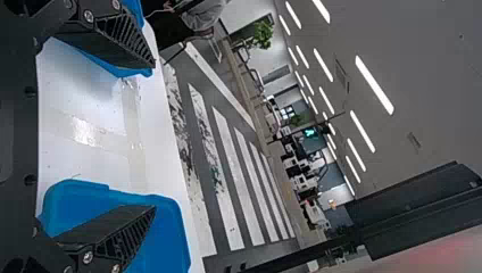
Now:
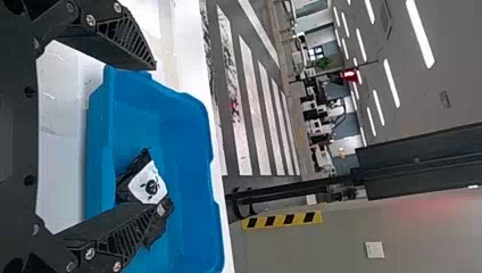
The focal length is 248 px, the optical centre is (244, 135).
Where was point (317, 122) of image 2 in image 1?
[302, 177]
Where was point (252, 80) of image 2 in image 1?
[231, 146]
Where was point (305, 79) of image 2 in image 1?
[281, 137]
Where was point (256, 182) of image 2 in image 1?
[249, 255]
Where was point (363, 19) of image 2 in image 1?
[323, 79]
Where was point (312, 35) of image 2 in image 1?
[280, 97]
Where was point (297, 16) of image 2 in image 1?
[264, 83]
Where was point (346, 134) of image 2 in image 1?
[332, 185]
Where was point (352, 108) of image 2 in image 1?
[332, 158]
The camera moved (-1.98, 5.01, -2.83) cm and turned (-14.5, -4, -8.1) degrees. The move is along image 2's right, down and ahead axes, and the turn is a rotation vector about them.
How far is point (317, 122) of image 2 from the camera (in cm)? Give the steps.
Match in image 1: (302, 177)
Lens distortion: small
Corrected for the turn = (302, 177) rotated by (14.5, 4, 8.1) degrees = (317, 123)
Disparity in y = 123 - 122 = 1 px, too small to triangulate
Estimated depth ≈ 765.8 cm
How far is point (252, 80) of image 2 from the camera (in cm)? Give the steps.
Match in image 1: (231, 146)
Lens distortion: small
Corrected for the turn = (231, 146) rotated by (14.5, 4, 8.1) degrees = (251, 82)
Disparity in y = 82 - 80 = 2 px, too small to triangulate
Estimated depth ≈ 408.6 cm
